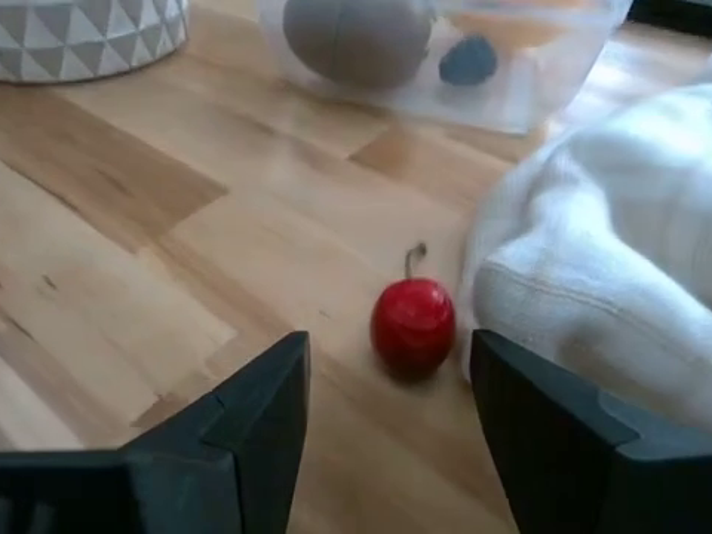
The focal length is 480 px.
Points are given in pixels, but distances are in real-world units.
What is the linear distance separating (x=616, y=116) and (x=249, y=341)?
0.144m

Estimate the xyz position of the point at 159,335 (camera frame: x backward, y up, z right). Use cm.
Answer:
(-12.8, -1.9, -5.3)

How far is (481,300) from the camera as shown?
0.355 ft

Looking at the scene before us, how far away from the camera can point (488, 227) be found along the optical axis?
0.150m

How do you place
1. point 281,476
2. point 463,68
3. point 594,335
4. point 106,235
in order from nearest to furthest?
point 281,476, point 594,335, point 106,235, point 463,68

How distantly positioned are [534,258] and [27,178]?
0.584 feet

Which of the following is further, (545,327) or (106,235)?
(106,235)

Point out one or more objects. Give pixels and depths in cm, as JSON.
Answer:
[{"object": "white cloth", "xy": [653, 282], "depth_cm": 9.7}, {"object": "red cherry", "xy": [413, 327], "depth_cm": 11.3}]

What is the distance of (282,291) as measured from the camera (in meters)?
0.142

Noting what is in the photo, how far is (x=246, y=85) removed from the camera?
0.238 metres

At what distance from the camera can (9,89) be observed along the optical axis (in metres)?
0.224

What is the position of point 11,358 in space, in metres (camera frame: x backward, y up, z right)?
(-0.121, -0.023, -0.088)

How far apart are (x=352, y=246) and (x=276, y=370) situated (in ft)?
0.261

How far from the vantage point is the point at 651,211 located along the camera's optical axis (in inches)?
5.12

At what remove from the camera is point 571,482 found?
0.220 ft

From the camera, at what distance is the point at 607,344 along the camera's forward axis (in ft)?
0.324

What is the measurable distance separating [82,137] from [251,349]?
0.441 feet

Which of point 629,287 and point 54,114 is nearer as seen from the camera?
point 629,287
